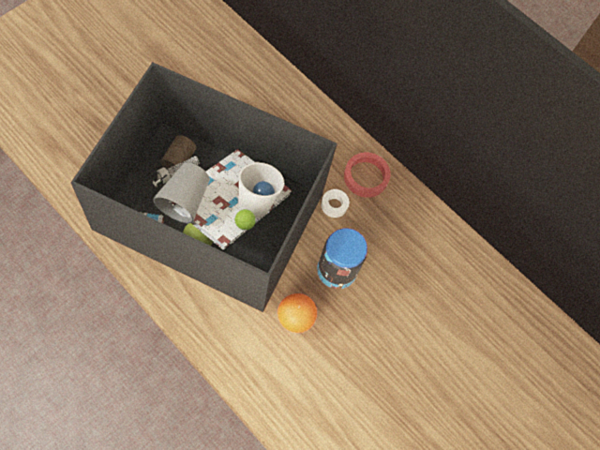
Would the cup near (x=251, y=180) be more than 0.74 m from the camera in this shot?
Yes
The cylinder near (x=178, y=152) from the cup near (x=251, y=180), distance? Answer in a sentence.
The distance separating the cylinder near (x=178, y=152) and the cup near (x=251, y=180) is roughly 0.22 m.
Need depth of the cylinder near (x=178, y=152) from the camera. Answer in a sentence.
The z-distance from the camera to the cylinder near (x=178, y=152) is 1.48 m.
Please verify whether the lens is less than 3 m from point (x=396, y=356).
Yes
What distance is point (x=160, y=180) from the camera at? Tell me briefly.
The photo places point (x=160, y=180) at a depth of 1.43 m.
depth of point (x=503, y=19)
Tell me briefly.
Along the camera's viewing axis, point (x=503, y=19) is 1.37 m out.
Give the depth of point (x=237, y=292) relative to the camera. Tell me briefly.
The photo places point (x=237, y=292) at a depth of 1.37 m.
